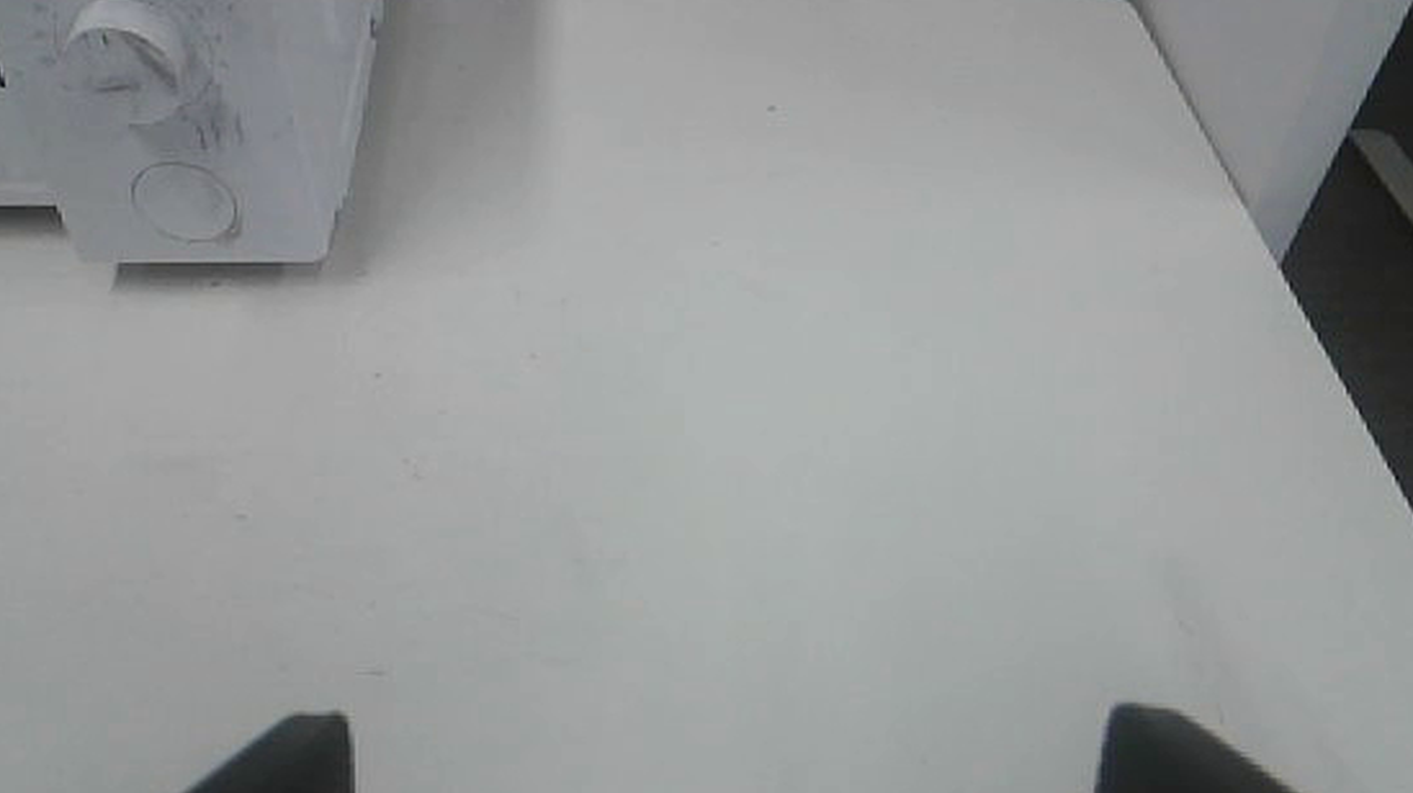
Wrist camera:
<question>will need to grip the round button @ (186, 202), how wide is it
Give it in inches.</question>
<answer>1.4 in</answer>
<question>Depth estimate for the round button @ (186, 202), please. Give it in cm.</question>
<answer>47.5 cm</answer>
